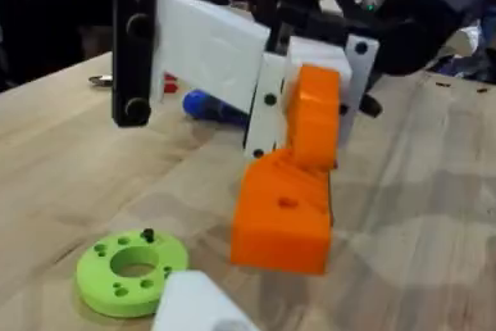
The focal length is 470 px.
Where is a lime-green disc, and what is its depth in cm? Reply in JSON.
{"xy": [126, 267], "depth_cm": 39.4}
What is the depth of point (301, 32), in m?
0.283
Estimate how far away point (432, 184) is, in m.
0.564
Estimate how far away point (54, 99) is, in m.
0.656
